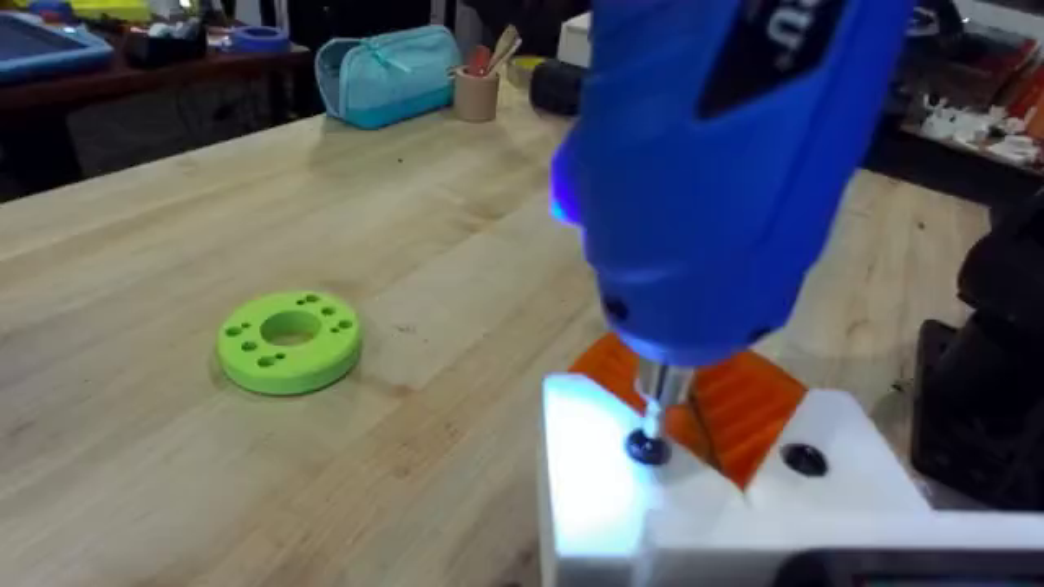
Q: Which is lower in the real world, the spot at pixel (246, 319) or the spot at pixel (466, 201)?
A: spot at pixel (466, 201)
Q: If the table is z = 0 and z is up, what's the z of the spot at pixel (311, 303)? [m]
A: 0.02
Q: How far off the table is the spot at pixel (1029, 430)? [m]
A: 0.03
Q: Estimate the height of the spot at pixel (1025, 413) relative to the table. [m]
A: 0.03
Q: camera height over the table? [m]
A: 0.28
